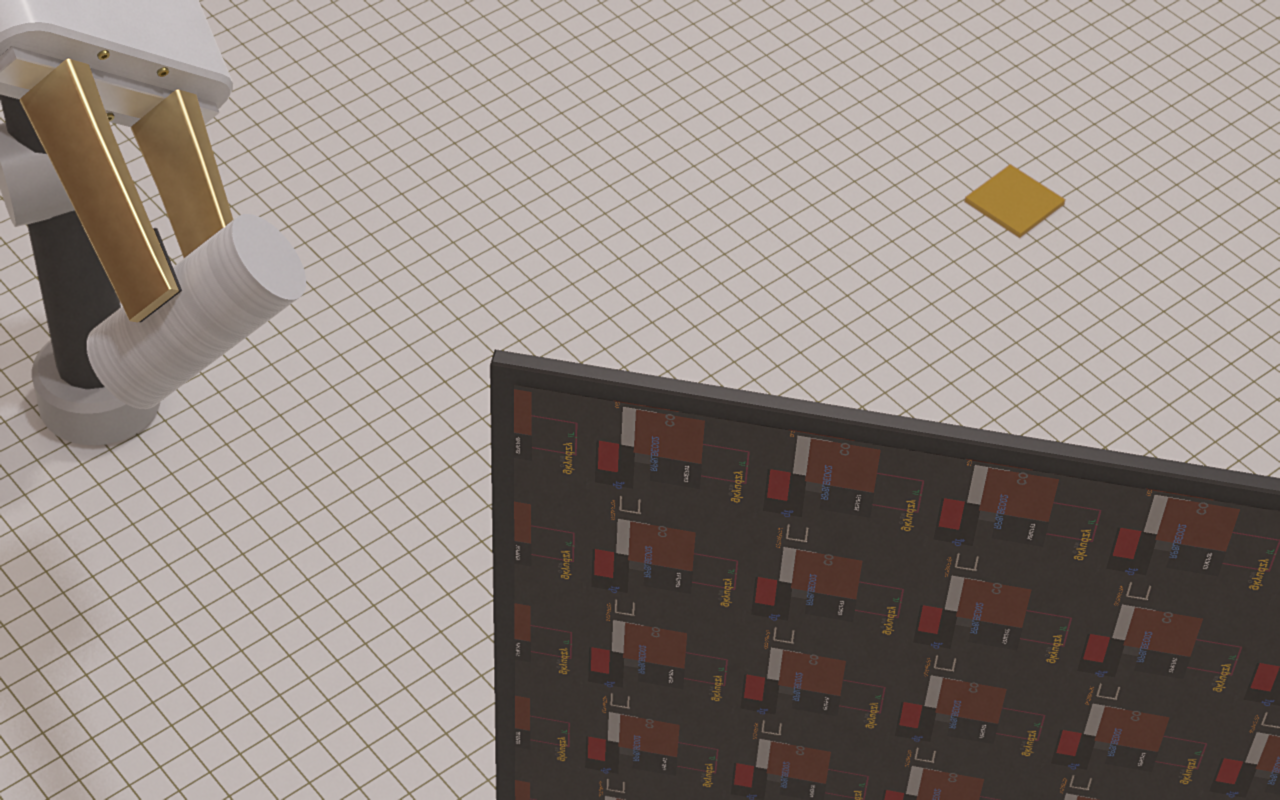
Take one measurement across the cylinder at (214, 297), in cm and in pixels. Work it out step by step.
Actual size ≈ 9.0 cm
Opposite edges: (102, 381), (288, 242)
Size in the image = √((288 − 102)² + (381 − 242)²) = 232 px
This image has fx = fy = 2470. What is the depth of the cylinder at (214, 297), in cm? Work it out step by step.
Depth = focal length × actual size / size in the image = 2470 × 9.0 / 232 = 95.8 cm
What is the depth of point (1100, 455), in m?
0.868
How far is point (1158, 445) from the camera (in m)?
1.434
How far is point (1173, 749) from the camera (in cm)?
97.8
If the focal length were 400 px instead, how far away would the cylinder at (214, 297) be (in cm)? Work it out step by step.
Depth = focal length × actual size / size in the image = 400 × 9.0 / 232 = 15.5 cm
